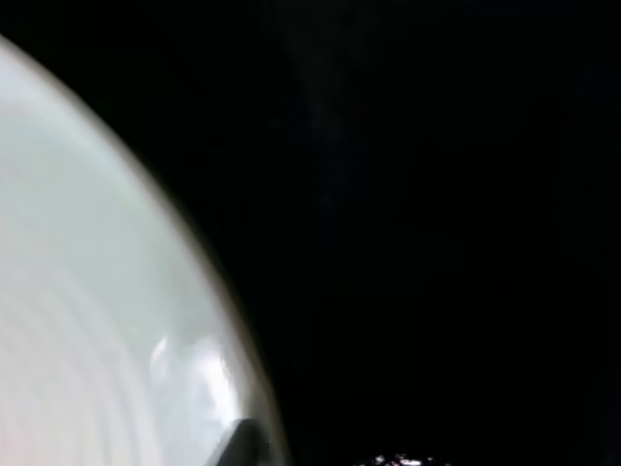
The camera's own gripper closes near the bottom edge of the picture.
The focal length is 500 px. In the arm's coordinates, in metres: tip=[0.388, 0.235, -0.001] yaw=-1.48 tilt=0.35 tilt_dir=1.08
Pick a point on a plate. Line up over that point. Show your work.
Plate: pixel (25, 383)
Spot straight below the gripper: (276, 433)
Gap right in the picture ~ -0.064 m
Gap up in the picture ~ 0.002 m
Picture right, in the arm's axes = (cos(yaw), sin(yaw)) = (cos(-1.48), sin(-1.48)) = (0.091, -0.996)
Picture up, in the arm's axes = (-sin(yaw), cos(yaw)) = (0.996, 0.091)
Move = gap right * picture right + gap up * picture up = -0.064 * (0.091, -0.996) + 0.002 * (0.996, 0.091) = (-0.004, 0.064) m
New position = tip + move = (0.388, 0.235) + (-0.004, 0.064) = (0.384, 0.299) m
Length of the move = sqrt((-0.004)**2 + 0.064**2) = 0.064 m
Lined up before moving (within 0.02 m)? 0.064 >= 0.02, so no
